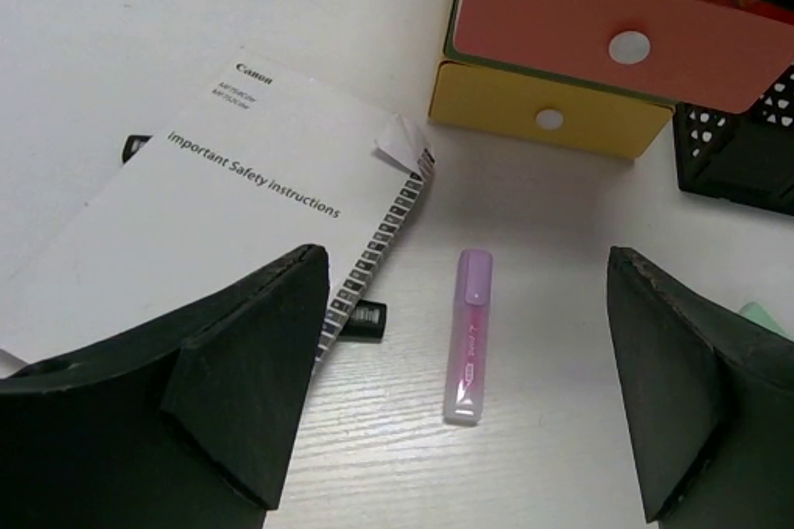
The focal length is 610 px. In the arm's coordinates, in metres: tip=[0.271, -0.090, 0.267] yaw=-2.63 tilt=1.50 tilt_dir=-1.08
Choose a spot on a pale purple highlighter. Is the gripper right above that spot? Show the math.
Pale purple highlighter: pixel (467, 333)
Spot straight below the gripper: (367, 467)
Offset right in the picture ≈ 0.055 m
Offset up in the picture ≈ 0.082 m
Picture right, in the arm's axes = (cos(yaw), sin(yaw)) = (cos(-2.63), sin(-2.63)) = (-0.872, -0.490)
Picture up, in the arm's axes = (-sin(yaw), cos(yaw)) = (0.490, -0.872)
Move = offset right × picture right + offset up × picture up = 0.055 × (-0.872, -0.490) + 0.082 × (0.490, -0.872) = (-0.008, -0.098) m
Target = tip + move = (0.271, -0.090) + (-0.008, -0.098) = (0.263, -0.188) m
Distance to move = √((-0.008)² + (-0.098)²) = 0.098 m
Lined up (within 0.02 m)? 0.098 ≥ 0.02, so no
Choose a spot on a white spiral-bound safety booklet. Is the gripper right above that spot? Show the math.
White spiral-bound safety booklet: pixel (218, 201)
Spot straight below the gripper: (367, 467)
Offset right in the picture ≈ -0.118 m
Offset up in the picture ≈ 0.152 m
Picture right, in the arm's axes = (cos(yaw), sin(yaw)) = (cos(-2.63), sin(-2.63)) = (-0.872, -0.490)
Picture up, in the arm's axes = (-sin(yaw), cos(yaw)) = (0.490, -0.872)
Move = offset right × picture right + offset up × picture up = -0.118 × (-0.872, -0.490) + 0.152 × (0.490, -0.872) = (0.177, -0.075) m
Target = tip + move = (0.271, -0.090) + (0.177, -0.075) = (0.448, -0.165) m
Distance to move = √(0.177² + (-0.075)²) = 0.192 m
Lined up (within 0.02 m)? 0.192 ≥ 0.02, so no
